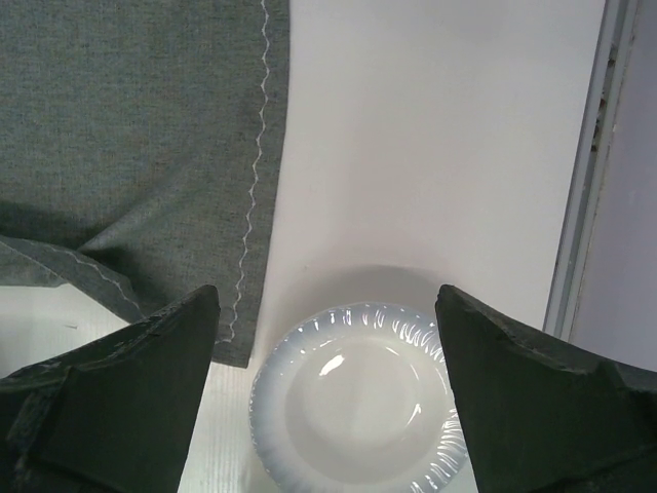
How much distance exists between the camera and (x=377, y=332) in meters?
0.362

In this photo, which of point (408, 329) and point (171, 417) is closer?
point (171, 417)

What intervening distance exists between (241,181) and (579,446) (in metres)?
0.327

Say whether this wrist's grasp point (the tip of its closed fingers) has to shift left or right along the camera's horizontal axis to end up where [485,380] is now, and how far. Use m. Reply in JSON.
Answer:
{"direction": "right", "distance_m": 0.042}

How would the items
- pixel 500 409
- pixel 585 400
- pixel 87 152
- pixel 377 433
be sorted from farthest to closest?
1. pixel 377 433
2. pixel 87 152
3. pixel 500 409
4. pixel 585 400

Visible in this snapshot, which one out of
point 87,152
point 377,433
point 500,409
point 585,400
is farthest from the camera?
point 377,433

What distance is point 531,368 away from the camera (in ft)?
0.262

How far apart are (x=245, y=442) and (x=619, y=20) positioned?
1.802 feet

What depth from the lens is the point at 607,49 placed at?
383mm

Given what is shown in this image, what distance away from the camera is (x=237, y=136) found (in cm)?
34.9

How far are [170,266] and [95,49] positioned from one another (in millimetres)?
192

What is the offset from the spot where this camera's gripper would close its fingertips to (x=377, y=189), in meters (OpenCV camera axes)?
(0.043, -0.068, 0.214)

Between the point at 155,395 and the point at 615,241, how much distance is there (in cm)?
44.6

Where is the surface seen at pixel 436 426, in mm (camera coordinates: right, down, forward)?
(100, 172, 379)

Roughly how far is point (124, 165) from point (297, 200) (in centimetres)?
15.3

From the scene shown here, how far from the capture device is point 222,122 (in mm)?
347

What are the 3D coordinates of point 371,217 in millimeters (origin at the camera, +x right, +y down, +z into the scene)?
(36, -27, 367)

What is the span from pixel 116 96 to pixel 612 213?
483 millimetres

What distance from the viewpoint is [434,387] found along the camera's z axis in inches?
14.93

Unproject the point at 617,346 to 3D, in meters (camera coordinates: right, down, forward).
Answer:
(0.274, 0.096, 0.380)

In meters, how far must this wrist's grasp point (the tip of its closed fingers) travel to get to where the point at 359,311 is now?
0.204

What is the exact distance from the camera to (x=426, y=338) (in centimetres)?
36.1

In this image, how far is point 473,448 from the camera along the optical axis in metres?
0.112

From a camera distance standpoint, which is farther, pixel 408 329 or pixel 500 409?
pixel 408 329

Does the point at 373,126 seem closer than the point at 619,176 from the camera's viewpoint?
Yes

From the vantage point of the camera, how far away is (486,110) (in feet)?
1.179

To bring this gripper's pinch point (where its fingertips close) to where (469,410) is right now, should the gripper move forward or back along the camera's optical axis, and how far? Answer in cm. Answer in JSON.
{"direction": "back", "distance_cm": 3.5}
